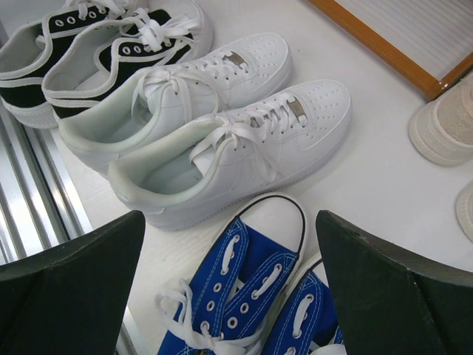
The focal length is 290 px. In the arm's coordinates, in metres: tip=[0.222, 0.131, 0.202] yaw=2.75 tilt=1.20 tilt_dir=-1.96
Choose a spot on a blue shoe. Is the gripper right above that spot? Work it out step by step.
Blue shoe: pixel (306, 325)
Where the gripper would land: (233, 247)
Gap right in the picture ≈ 0.065 m
Gap up in the picture ≈ -0.071 m
Picture right, in the arm's axes = (cos(yaw), sin(yaw)) = (cos(2.75), sin(2.75)) = (-0.924, 0.382)
Picture up, in the arm's axes = (-sin(yaw), cos(yaw)) = (-0.382, -0.924)
Move = gap right × picture right + gap up × picture up = 0.065 × (-0.924, 0.382) + (-0.071) × (-0.382, -0.924) = (-0.033, 0.090) m
Target = tip + move = (0.222, 0.131) + (-0.033, 0.090) = (0.189, 0.221) m
Length of the move = √((-0.033)² + 0.090²) = 0.096 m
Lined up (within 0.02 m)? 0.096 ≥ 0.02, so no
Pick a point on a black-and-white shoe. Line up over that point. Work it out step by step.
Black-and-white shoe: pixel (170, 32)
Where the gripper would land: (233, 247)
Gap right in the picture ≈ -0.077 m
Gap up in the picture ≈ 0.255 m
Picture right, in the arm's axes = (cos(yaw), sin(yaw)) = (cos(2.75), sin(2.75)) = (-0.924, 0.382)
Picture up, in the arm's axes = (-sin(yaw), cos(yaw)) = (-0.382, -0.924)
Move = gap right × picture right + gap up × picture up = -0.077 × (-0.924, 0.382) + 0.255 × (-0.382, -0.924) = (-0.026, -0.265) m
Target = tip + move = (0.222, 0.131) + (-0.026, -0.265) = (0.196, -0.134) m
Length of the move = √((-0.026)² + (-0.265)²) = 0.266 m
Lined up to begin with (within 0.02 m)? 0.266 ≥ 0.02, so no
